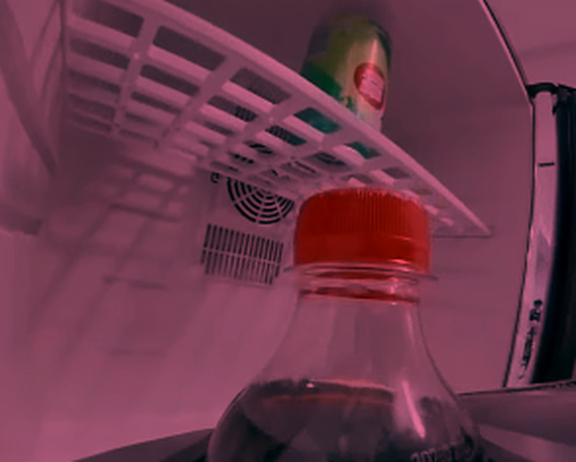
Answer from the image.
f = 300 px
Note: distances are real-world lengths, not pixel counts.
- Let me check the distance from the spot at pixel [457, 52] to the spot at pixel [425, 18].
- 0.048 meters.
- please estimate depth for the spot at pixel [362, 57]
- 0.187 meters.
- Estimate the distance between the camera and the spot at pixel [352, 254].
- 0.079 meters.
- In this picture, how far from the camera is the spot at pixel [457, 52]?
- 0.234 meters.
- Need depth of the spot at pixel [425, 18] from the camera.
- 0.212 meters.
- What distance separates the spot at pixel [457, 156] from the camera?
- 0.315 meters.
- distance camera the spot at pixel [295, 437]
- 0.064 meters.
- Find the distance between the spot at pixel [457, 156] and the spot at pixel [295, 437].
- 0.350 meters.
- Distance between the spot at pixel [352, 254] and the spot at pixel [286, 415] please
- 0.047 meters.
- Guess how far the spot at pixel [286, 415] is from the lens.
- 0.069 meters.
